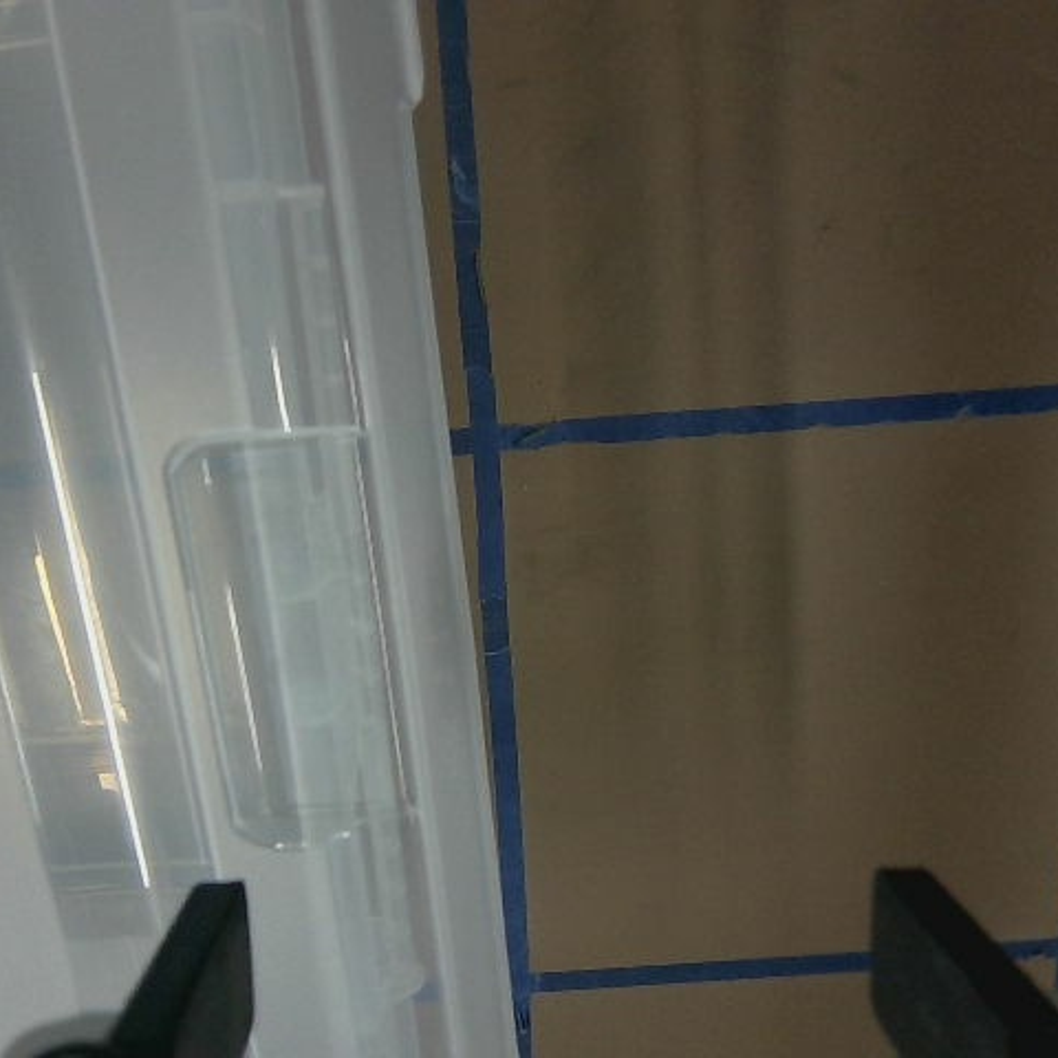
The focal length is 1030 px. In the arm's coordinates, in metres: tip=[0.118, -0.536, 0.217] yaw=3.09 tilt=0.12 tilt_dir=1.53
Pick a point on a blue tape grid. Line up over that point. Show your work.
Blue tape grid: pixel (486, 439)
Going straight down, the gripper lands at: (510, 545)
Gap right in the image ≈ -0.008 m
Gap up in the image ≈ 0.041 m
Image right, in the arm's axes = (cos(yaw), sin(yaw)) = (cos(3.09), sin(3.09)) = (-0.999, 0.052)
Image up, in the arm's axes = (-sin(yaw), cos(yaw)) = (-0.052, -0.999)
Move = gap right × image right + gap up × image up = -0.008 × (-0.999, 0.052) + 0.041 × (-0.052, -0.999) = (0.006, -0.041) m
New position = tip + move = (0.118, -0.536) + (0.006, -0.041) = (0.124, -0.577) m
Length of the move = √(0.006² + (-0.041)²) = 0.041 m
Lined up already (within 0.02 m)? 0.041 ≥ 0.02, so no
